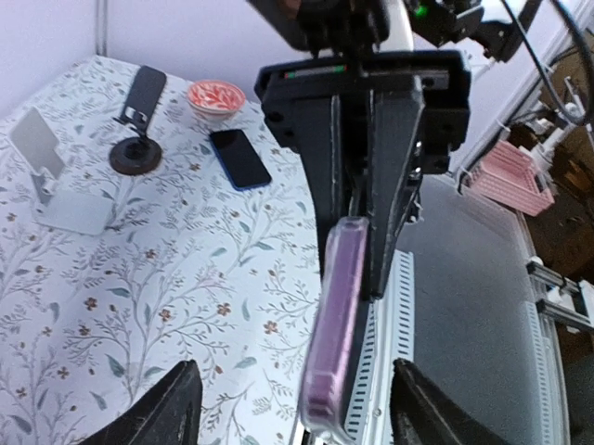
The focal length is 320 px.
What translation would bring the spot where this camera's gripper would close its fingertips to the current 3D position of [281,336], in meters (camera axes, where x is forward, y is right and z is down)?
(0.285, -0.016, 0.096)

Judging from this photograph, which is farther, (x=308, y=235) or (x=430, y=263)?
(x=430, y=263)

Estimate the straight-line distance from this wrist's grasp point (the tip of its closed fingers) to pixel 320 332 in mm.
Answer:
23

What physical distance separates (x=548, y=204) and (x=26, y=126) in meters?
1.156

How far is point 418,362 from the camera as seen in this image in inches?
15.93

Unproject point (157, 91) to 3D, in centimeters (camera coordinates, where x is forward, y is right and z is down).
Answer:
(41.0, -20.1, -18.6)

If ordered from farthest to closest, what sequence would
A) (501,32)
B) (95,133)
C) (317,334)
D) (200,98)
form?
(200,98) → (95,133) → (501,32) → (317,334)

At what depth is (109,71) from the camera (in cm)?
61.2

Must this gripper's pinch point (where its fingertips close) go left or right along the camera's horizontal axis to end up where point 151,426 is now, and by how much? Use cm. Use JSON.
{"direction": "left", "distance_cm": 3.4}

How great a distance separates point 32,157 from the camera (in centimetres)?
27.0

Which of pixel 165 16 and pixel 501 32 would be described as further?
pixel 165 16

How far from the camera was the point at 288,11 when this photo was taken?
0.077 metres

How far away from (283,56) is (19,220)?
60.0cm

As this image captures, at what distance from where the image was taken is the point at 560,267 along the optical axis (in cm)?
188.7

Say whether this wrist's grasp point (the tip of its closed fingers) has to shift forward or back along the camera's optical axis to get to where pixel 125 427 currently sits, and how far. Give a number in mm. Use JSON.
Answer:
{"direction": "back", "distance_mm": 40}

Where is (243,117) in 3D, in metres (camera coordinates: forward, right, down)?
(0.636, -0.106, -0.212)

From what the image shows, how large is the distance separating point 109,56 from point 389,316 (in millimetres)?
926

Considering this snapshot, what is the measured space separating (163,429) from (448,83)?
0.524 feet

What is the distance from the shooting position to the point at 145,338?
32.0 centimetres

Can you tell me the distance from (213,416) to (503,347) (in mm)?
510

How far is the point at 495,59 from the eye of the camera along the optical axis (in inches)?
13.73

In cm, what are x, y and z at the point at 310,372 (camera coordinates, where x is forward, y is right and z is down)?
(7.6, 0.4, 4.0)

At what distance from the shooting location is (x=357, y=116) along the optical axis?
0.411 ft

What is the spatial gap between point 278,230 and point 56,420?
1.308ft

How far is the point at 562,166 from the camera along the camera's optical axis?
3220 mm

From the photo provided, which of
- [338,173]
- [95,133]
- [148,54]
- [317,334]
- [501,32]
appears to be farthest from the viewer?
[148,54]

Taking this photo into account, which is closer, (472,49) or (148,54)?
(472,49)
